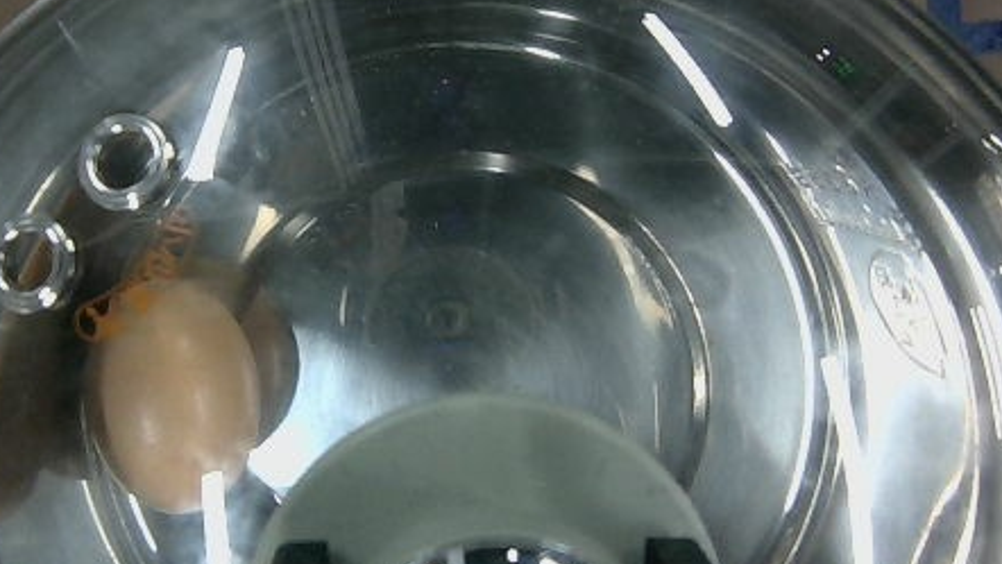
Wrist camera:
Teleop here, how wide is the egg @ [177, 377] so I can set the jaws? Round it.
0.04 m
